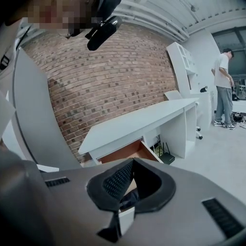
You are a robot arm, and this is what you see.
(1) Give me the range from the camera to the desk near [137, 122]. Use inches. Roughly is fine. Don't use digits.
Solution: Eighteen inches
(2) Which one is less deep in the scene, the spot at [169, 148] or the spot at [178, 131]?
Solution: The spot at [178, 131]
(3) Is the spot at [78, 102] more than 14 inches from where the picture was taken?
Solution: Yes
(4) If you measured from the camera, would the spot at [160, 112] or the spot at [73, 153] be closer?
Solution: The spot at [160, 112]
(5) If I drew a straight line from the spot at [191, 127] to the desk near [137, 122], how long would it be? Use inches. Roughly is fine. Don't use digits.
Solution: Thirty-seven inches
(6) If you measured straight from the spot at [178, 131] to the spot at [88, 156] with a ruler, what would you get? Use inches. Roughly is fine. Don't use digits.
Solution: Forty-five inches
